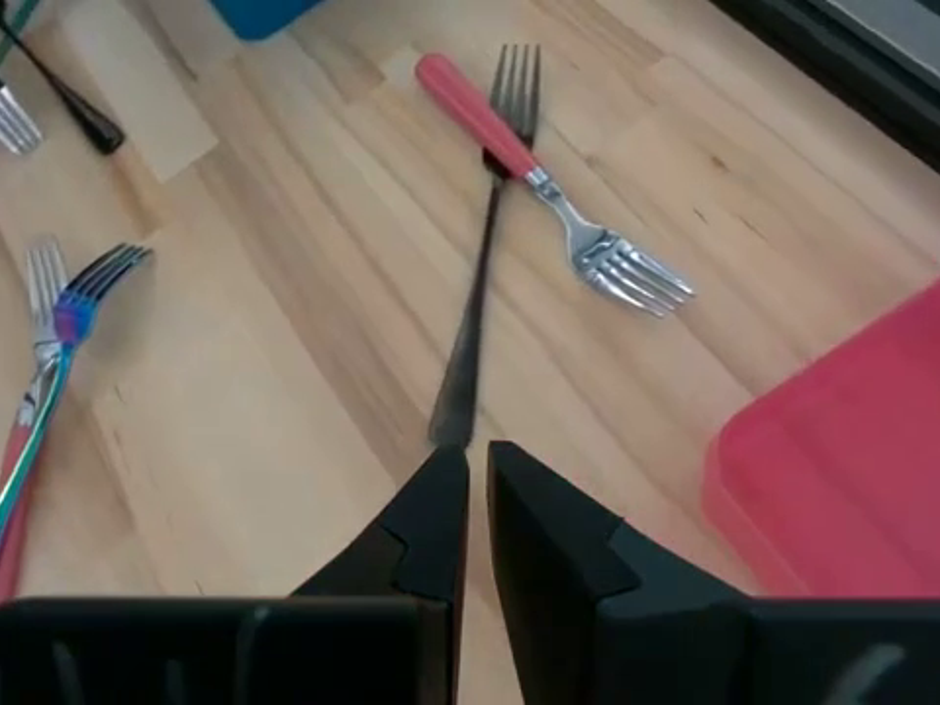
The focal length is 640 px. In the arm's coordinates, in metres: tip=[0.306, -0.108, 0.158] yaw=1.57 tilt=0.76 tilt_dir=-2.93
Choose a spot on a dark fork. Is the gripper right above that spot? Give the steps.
Dark fork: pixel (486, 235)
Going straight down, the gripper lands at: (527, 550)
Offset right in the image ≈ -0.011 m
Offset up in the image ≈ 0.146 m
Image right, in the arm's axes = (cos(yaw), sin(yaw)) = (cos(1.57), sin(1.57)) = (0.001, 1.000)
Image up, in the arm's axes = (-sin(yaw), cos(yaw)) = (-1.000, 0.001)
Move = offset right * image right + offset up * image up = -0.011 * (0.001, 1.000) + 0.146 * (-1.000, 0.001) = (-0.146, -0.011) m
Target = tip + move = (0.306, -0.108) + (-0.146, -0.011) = (0.160, -0.119) m
Length of the move = sqrt((-0.146)^2 + (-0.011)^2) = 0.146 m
Lined up (within 0.02 m)? 0.146 >= 0.02, so no
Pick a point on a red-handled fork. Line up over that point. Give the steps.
Red-handled fork: pixel (549, 190)
Going straight down, the gripper lands at: (527, 550)
Offset right in the image ≈ 0.021 m
Offset up in the image ≈ 0.166 m
Image right, in the arm's axes = (cos(yaw), sin(yaw)) = (cos(1.57), sin(1.57)) = (0.001, 1.000)
Image up, in the arm's axes = (-sin(yaw), cos(yaw)) = (-1.000, 0.001)
Move = offset right * image right + offset up * image up = 0.021 * (0.001, 1.000) + 0.166 * (-1.000, 0.001) = (-0.166, 0.021) m
Target = tip + move = (0.306, -0.108) + (-0.166, 0.021) = (0.140, -0.087) m
Length of the move = sqrt((-0.166)^2 + 0.021^2) = 0.167 m
Lined up before the move (within 0.02 m)? 0.167 >= 0.02, so no
